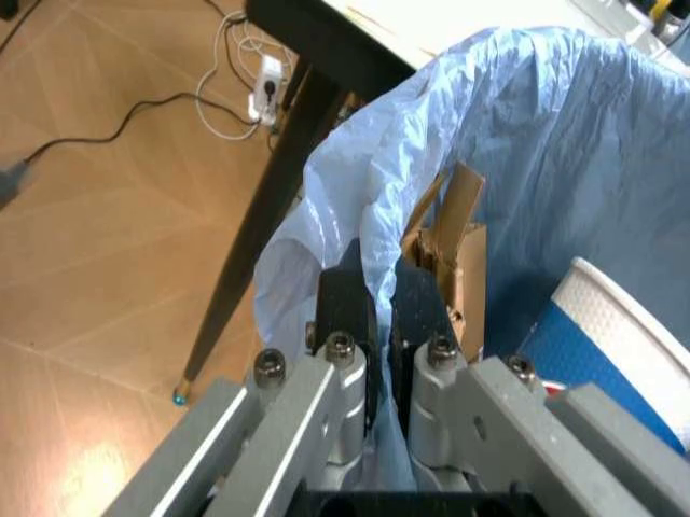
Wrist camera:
[request] Give me the depth of the carton at pixel (454, 253).
a) 12.4 inches
b) 1.7 inches
c) 3.3 inches
d) 6.4 inches
[reply] d
[request] Say the depth of the point at (87, 439).
a) 74.7 inches
b) 123.9 inches
c) 45.0 inches
d) 27.1 inches
[reply] d
[request] How distant is the light-blue bag at pixel (539, 140) from the carton at pixel (454, 253)?
a) 0.6 inches
b) 1.2 inches
c) 2.5 inches
[reply] c
[request] If you measured straight from the cup at pixel (603, 324) to the point at (52, 302) with a ruler, what would you get?
a) 8.7 inches
b) 14.2 inches
c) 38.0 inches
d) 23.3 inches
[reply] c
